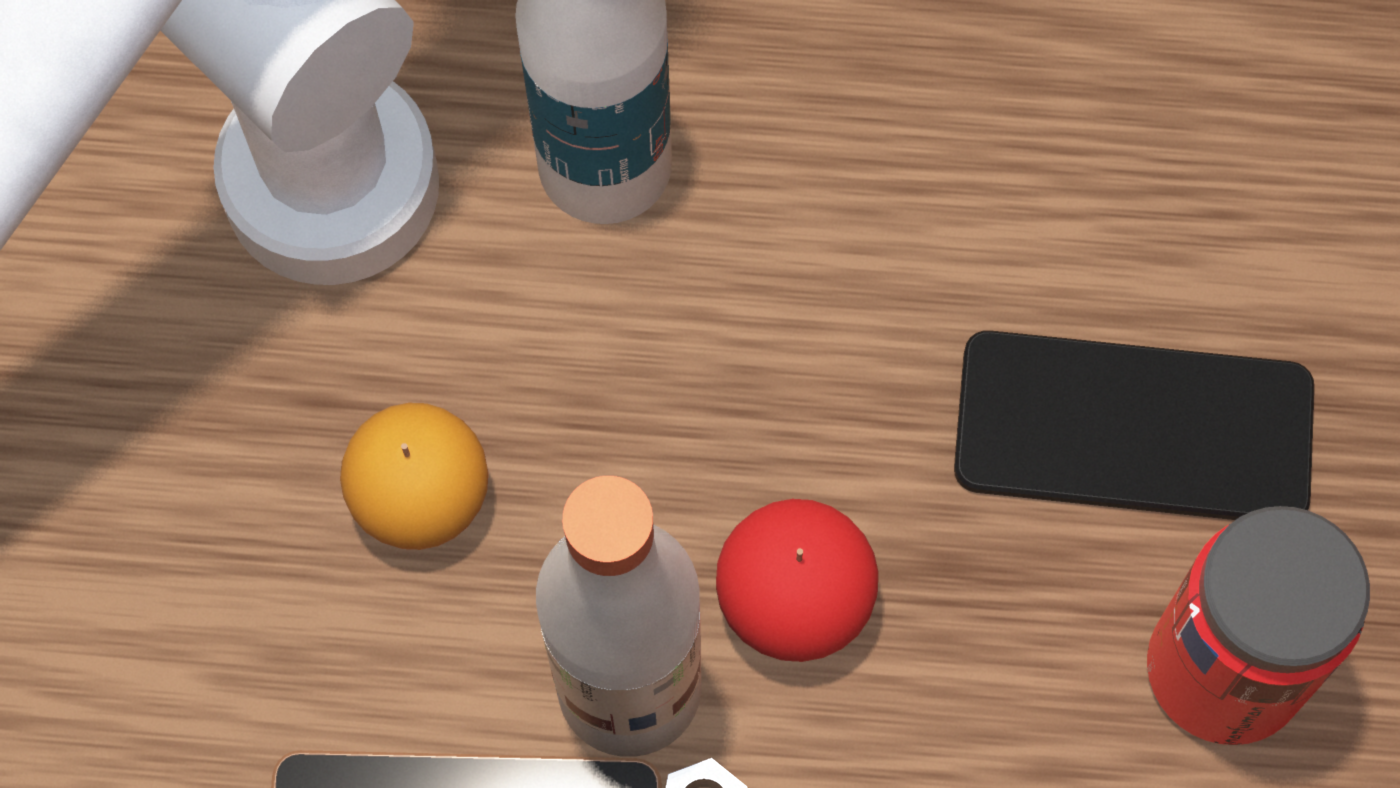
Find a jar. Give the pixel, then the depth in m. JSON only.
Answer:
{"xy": [1258, 625], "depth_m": 0.964}

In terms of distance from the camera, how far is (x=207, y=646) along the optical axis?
3.596 feet

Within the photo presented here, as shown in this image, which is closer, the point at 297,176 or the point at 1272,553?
the point at 1272,553

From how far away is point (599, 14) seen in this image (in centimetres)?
100.6

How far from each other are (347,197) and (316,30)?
152mm

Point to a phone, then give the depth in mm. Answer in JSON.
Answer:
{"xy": [1133, 426], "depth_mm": 1118}

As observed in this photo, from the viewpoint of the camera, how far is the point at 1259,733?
1057 millimetres

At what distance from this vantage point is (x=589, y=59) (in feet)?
3.355

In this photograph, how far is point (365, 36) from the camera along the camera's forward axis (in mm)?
994

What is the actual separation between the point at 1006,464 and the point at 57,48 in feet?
1.439

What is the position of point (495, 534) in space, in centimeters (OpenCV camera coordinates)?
(-8.7, 6.0, 111.2)

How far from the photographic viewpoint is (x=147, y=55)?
46.91 inches

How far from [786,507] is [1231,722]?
196mm

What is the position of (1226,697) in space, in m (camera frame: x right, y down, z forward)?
(0.203, 0.117, 1.011)

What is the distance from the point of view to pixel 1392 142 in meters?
1.173

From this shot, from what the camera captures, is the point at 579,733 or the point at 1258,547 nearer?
the point at 1258,547

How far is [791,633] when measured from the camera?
104.6 cm

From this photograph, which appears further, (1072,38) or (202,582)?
(1072,38)

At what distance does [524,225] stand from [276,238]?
0.111 m
